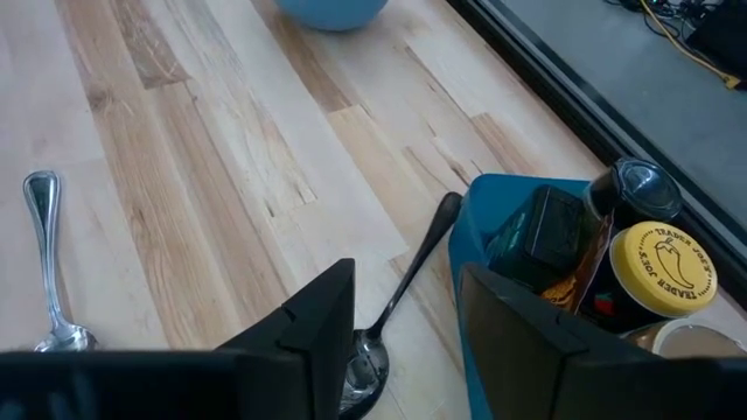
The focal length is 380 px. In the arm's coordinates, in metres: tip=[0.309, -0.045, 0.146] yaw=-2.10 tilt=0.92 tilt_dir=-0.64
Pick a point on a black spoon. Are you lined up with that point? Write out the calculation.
Black spoon: pixel (367, 373)
Spot straight below the gripper: (357, 364)
Gap right in the image ≈ 0.005 m
Gap up in the image ≈ -0.005 m
Image right, in the arm's axes = (cos(yaw), sin(yaw)) = (cos(-2.10), sin(-2.10)) = (-0.505, -0.863)
Image up, in the arm's axes = (-sin(yaw), cos(yaw)) = (0.863, -0.505)
Move = gap right × image right + gap up × image up = 0.005 × (-0.505, -0.863) + (-0.005) × (0.863, -0.505) = (-0.007, -0.002) m
Goal = tip + move = (0.309, -0.045) + (-0.007, -0.002) = (0.302, -0.047) m
Length of the move = √((-0.007)² + (-0.002)²) = 0.007 m
Lined up (within 0.02 m)? 0.007 < 0.02, so yes
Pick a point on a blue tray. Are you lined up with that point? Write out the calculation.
Blue tray: pixel (496, 194)
Spot straight below the gripper: (357, 364)
Gap right in the image ≈ 0.091 m
Gap up in the image ≈ 0.110 m
Image right, in the arm's axes = (cos(yaw), sin(yaw)) = (cos(-2.10), sin(-2.10)) = (-0.505, -0.863)
Image up, in the arm's axes = (-sin(yaw), cos(yaw)) = (0.863, -0.505)
Move = gap right × image right + gap up × image up = 0.091 × (-0.505, -0.863) + 0.110 × (0.863, -0.505) = (0.049, -0.134) m
Goal = tip + move = (0.309, -0.045) + (0.049, -0.134) = (0.358, -0.179) m
Length of the move = √(0.049² + (-0.134)²) = 0.143 m
Lined up (within 0.02 m)? 0.143 ≥ 0.02, so no
